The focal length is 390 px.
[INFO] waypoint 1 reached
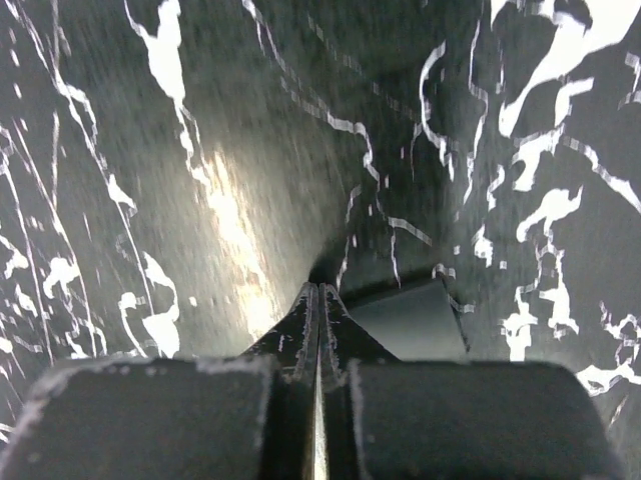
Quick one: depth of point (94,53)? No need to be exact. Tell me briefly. Maybe 5 inches.
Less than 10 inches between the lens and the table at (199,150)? yes
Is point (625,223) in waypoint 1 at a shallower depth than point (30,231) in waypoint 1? yes
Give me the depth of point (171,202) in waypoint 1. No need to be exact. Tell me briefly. Its depth is about 6 inches.
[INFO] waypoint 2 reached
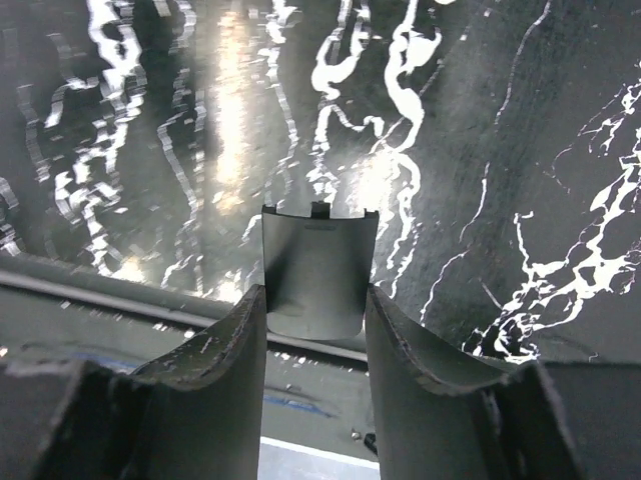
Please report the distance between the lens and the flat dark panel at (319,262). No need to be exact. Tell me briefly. Estimated at 5 inches.
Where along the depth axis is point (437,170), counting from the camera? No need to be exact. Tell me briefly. Around 9 inches.
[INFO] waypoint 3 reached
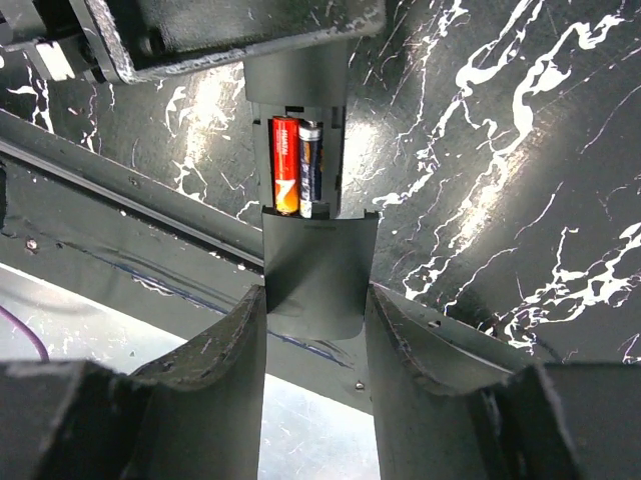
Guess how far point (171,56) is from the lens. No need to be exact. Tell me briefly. Somewhere near 5 inches.
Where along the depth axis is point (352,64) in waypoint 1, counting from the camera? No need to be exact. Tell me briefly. The depth is 5 inches.
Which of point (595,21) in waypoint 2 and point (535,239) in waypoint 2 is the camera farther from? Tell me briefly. point (535,239) in waypoint 2
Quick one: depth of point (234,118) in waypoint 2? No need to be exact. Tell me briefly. About 9 inches from the camera.
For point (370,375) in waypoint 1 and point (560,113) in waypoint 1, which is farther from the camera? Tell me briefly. Point (560,113) in waypoint 1, I'd say.
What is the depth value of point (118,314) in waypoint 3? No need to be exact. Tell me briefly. Around 16 inches.
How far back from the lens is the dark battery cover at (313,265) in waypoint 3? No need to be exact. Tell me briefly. The camera is 5 inches from the dark battery cover at (313,265) in waypoint 3.
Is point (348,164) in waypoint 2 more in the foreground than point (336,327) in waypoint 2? no
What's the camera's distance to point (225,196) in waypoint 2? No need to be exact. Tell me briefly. Maybe 10 inches.
